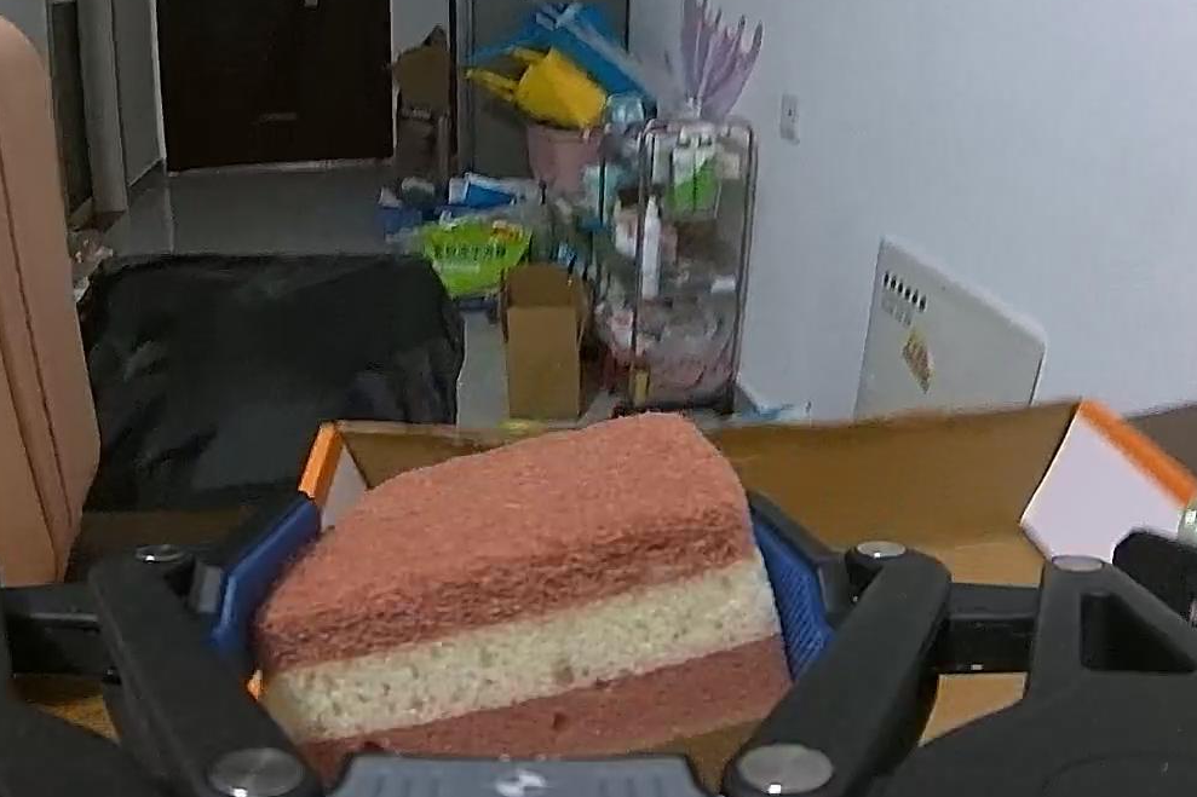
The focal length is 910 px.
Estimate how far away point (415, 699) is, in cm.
10.7
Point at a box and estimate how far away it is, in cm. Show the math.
Location: (545, 312)
Endpoints: (505, 343), (581, 343)
Apparent span = 581 - 505 = 76 px
Actual span: about 16.7 cm
Distance = focal length * actual span / apparent span = 910 * 16.7 / 76 = 200.0 cm
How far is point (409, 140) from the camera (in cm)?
433.2
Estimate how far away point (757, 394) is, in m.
1.926
